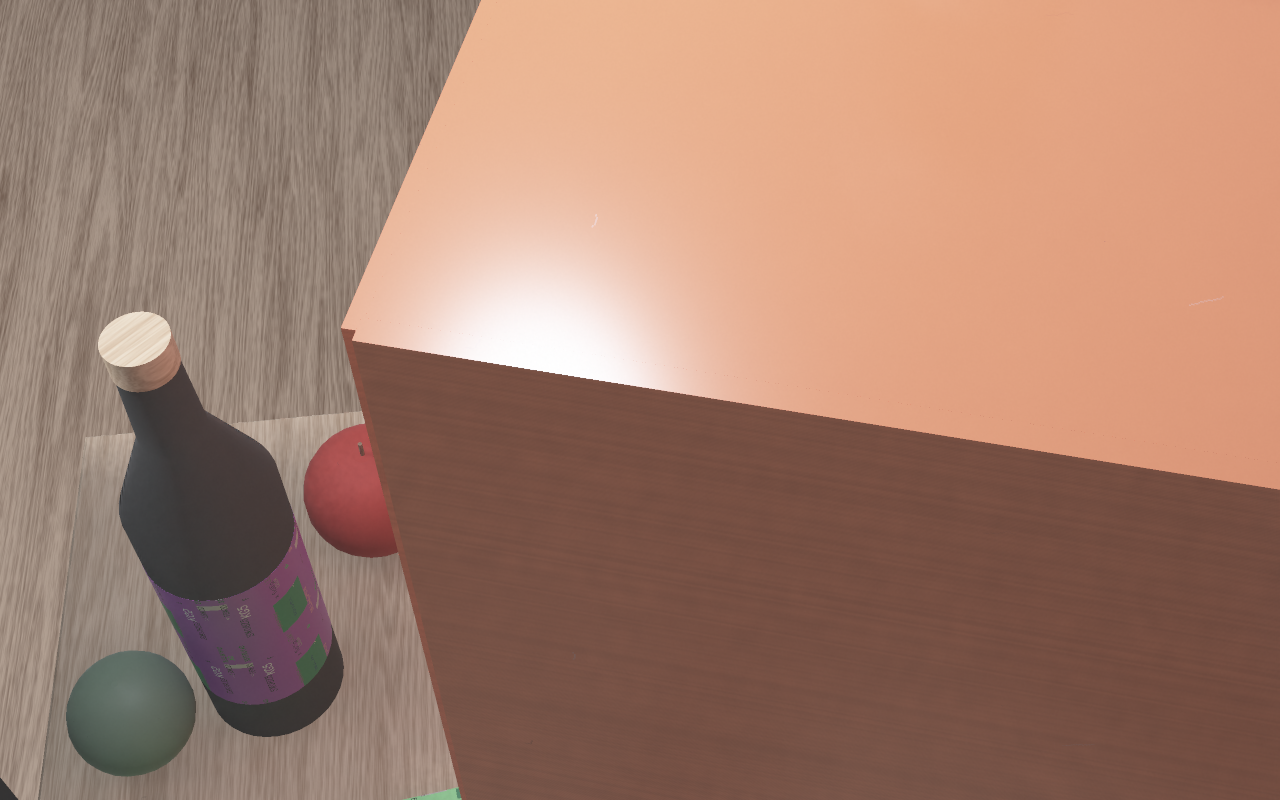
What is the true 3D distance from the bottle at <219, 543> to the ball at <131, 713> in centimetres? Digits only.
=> 15.0
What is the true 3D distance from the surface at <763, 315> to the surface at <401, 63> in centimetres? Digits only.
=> 221.9
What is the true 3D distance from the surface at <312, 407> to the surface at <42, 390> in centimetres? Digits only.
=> 36.2
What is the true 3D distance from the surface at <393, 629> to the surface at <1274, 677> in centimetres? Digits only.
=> 63.5
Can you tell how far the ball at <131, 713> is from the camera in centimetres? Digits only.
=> 80.8
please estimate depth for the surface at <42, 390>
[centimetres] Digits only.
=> 205.6
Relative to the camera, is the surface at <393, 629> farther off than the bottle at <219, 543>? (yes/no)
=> yes
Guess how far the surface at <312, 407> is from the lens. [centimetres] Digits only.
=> 203.3
